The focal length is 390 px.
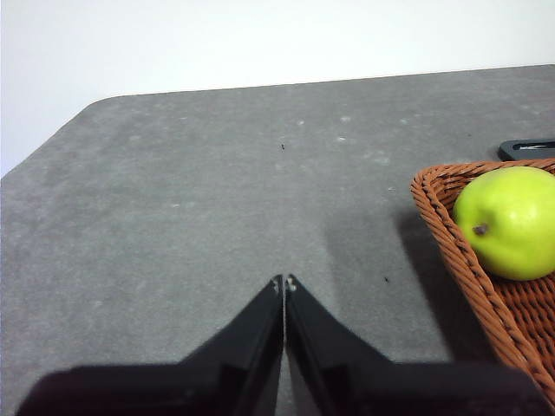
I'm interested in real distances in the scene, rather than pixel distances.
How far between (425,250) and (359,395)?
290mm

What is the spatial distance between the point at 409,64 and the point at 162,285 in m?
0.629

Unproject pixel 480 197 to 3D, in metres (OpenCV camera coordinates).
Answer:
(0.123, -0.007, 0.248)

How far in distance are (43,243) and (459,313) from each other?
0.354 meters

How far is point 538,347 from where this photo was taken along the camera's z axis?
0.734ft

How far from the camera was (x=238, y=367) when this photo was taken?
6.8cm

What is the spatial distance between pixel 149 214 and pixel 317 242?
17.4 centimetres

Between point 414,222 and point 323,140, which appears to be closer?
point 414,222

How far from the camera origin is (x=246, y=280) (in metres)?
0.305

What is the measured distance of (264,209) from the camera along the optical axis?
1.275 ft

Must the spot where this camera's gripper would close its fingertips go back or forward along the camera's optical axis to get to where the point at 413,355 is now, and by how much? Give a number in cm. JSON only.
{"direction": "forward", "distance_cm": 10.8}

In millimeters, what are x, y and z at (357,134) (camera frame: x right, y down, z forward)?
(99, -99, 527)

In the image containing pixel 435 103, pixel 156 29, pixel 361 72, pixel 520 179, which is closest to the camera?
pixel 520 179

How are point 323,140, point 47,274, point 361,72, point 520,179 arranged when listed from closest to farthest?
point 520,179, point 47,274, point 323,140, point 361,72

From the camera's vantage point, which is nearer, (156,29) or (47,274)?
(47,274)

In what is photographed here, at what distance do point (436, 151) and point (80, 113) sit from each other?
0.583 meters

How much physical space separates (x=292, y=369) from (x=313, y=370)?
0.136ft

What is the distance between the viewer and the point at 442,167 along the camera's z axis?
303 millimetres

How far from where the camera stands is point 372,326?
261 millimetres

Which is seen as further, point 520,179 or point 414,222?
point 414,222

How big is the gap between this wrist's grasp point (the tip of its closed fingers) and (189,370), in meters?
0.077

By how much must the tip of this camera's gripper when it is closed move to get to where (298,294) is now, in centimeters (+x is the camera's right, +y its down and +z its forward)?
(0.4, -0.2, -1.9)

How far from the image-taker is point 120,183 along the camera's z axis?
0.452m

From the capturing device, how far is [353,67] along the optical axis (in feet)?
2.397

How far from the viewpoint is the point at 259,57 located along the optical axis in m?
0.714

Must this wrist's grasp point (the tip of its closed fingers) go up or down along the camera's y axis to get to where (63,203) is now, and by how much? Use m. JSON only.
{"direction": "up", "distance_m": 0.033}

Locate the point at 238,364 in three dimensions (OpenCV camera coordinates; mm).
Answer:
(-9, 31, 78)
